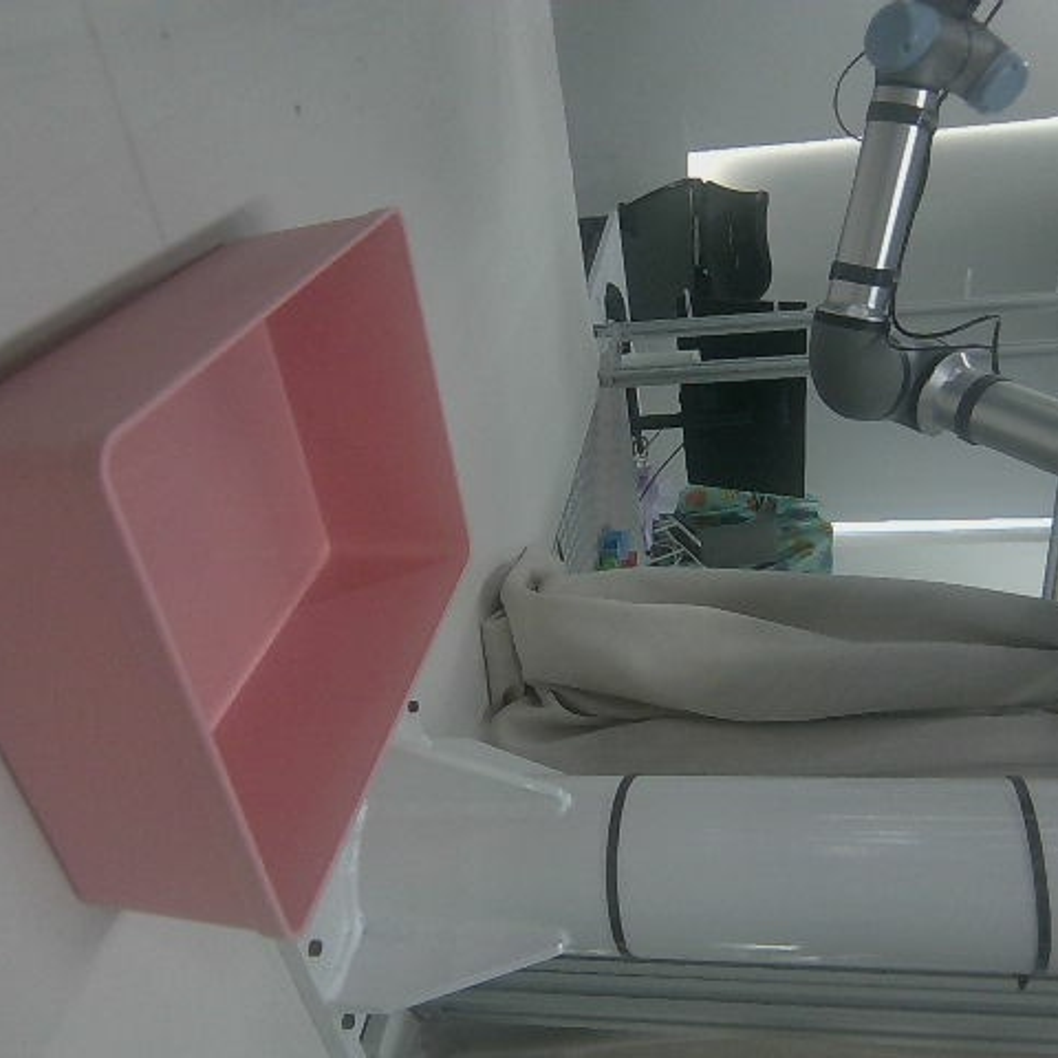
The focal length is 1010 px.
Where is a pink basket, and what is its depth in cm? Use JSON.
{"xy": [179, 549], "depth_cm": 53.0}
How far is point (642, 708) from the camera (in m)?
1.068
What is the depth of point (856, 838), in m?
0.643
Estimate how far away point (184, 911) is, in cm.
43.1
